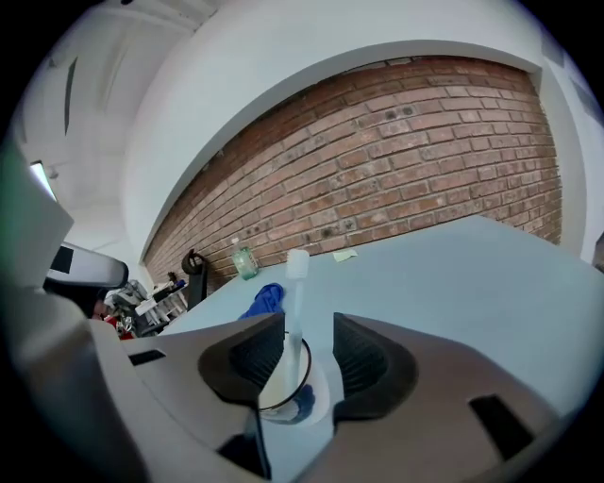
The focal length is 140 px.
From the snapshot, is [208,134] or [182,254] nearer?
[208,134]

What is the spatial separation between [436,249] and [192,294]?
1.394 meters

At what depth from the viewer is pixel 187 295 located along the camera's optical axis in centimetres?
134.4

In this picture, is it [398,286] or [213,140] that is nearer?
[398,286]

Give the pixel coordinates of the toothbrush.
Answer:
(297, 264)

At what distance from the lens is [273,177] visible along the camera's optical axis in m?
0.616

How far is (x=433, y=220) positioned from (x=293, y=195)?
584 millimetres

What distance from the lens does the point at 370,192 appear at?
49.8cm

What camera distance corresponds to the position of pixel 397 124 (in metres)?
0.383

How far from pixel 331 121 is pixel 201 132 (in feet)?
2.053

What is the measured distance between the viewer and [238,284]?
66.4 cm

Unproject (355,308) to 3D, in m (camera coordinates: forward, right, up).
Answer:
(0.259, 0.102, -0.131)

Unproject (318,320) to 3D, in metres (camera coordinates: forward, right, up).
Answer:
(0.267, 0.030, -0.158)

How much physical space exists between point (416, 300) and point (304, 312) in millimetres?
231

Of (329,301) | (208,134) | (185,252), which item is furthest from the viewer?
(185,252)

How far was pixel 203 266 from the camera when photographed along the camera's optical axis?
79.1 cm

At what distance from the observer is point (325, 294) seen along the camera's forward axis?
34.4cm

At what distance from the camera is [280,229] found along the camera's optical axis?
27.03 inches

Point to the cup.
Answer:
(305, 408)
